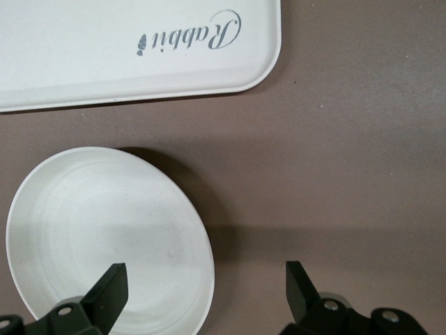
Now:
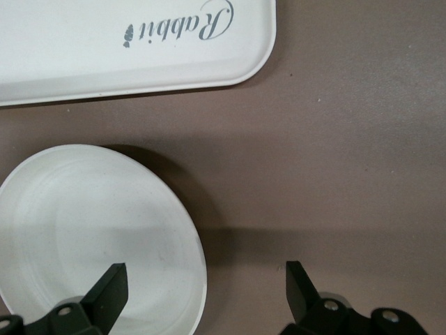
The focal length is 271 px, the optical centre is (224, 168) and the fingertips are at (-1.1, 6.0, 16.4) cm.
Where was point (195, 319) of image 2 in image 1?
[202, 314]
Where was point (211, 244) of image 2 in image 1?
[219, 242]
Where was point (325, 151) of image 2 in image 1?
[327, 154]
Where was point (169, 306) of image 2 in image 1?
[177, 302]
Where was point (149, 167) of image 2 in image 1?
[160, 169]
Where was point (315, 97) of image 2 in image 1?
[317, 103]
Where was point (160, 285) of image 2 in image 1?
[169, 281]
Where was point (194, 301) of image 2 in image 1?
[201, 297]
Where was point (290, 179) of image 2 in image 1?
[294, 180]
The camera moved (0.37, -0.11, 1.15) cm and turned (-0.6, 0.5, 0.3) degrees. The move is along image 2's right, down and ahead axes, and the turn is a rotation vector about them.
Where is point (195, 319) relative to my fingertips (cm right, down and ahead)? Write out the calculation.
Same point in image 1: (202, 314)
Lens distortion: small
With the camera's turn undone = (202, 314) rotated by (0.6, -0.5, -0.3) degrees = (201, 311)
Parallax in y = 311 − 319 = -8 px, too small to triangulate
Depth ≈ 20.5 cm
Right of the camera = (x − centre x) × depth / focal length = (195 − 224) × 20.5 / 271 = -2.2 cm
Down from the camera = (y − centre y) × depth / focal length = (319 − 168) × 20.5 / 271 = 11.4 cm
From the fingertips = (right, down, depth) − fingertips = (-2.2, 11.4, 20.5) − (-1.1, 6.0, 16.4) = (-1.1, 5.4, 4.1) cm
Between the fingers? no
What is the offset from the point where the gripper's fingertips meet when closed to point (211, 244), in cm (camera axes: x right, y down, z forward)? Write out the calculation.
Same point in image 1: (219, 242)
Lens distortion: small
With the camera's turn undone = (219, 242) rotated by (0.6, -0.5, -0.3) degrees = (217, 239)
Parallax in x = 217 − 211 = 6 px, too small to triangulate
Depth ≈ 22.1 cm
Right of the camera = (x − centre x) × depth / focal length = (211 − 224) × 22.1 / 271 = -1.1 cm
Down from the camera = (y − centre y) × depth / focal length = (244 − 168) × 22.1 / 271 = 6.2 cm
From the fingertips = (right, down, depth) − fingertips = (-1.1, 6.2, 22.1) − (-1.1, 6.0, 16.4) = (0.0, 0.2, 5.7) cm
Between the fingers? no
